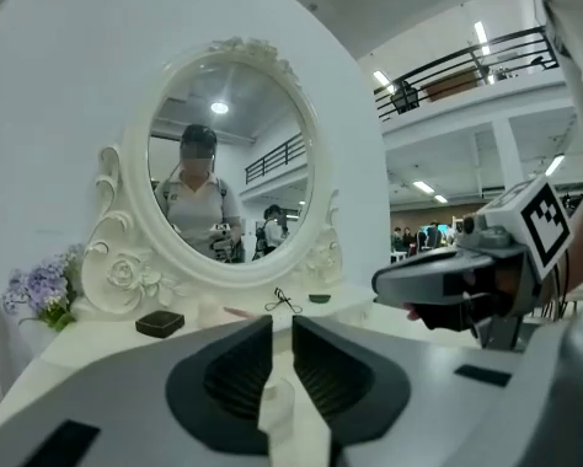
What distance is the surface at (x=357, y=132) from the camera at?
29.9 in
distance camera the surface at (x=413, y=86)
98.1 in
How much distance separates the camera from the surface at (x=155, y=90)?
10.6 in
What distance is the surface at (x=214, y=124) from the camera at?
15.6 in
